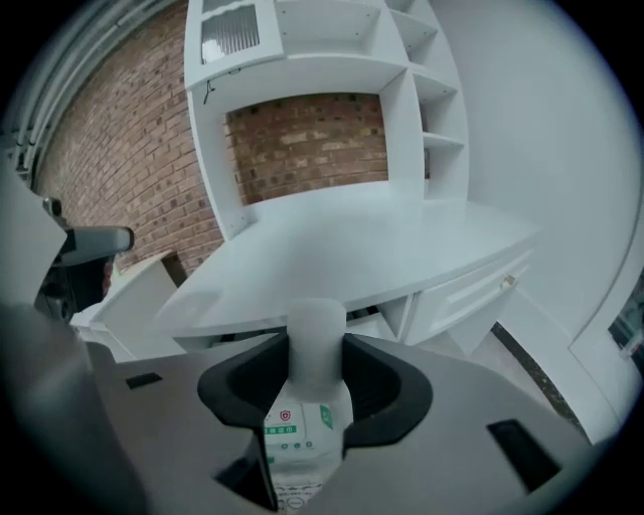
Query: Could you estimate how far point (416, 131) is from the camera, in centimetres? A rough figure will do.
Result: 37 cm.
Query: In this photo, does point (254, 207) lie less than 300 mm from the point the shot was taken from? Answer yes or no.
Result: No.
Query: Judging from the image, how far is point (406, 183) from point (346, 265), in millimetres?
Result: 532 mm.
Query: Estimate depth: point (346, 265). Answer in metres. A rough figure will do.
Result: 0.21 m.
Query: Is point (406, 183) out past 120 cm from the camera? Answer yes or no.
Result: No.
